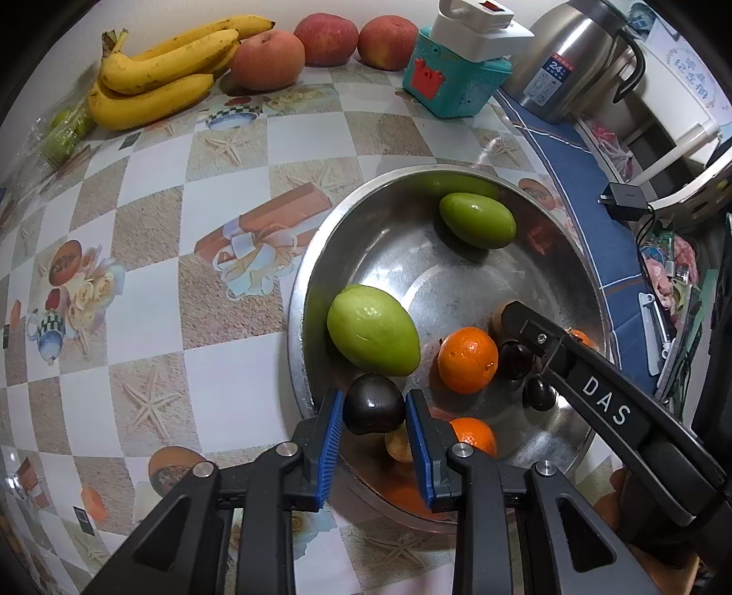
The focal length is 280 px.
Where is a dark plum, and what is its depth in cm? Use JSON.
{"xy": [373, 410], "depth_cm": 11.2}
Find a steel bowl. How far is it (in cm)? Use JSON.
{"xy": [320, 256], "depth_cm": 13.4}
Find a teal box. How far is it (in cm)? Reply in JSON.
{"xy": [453, 87], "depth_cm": 18.0}
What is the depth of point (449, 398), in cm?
16.5
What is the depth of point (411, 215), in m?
0.175
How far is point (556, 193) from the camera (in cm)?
23.1
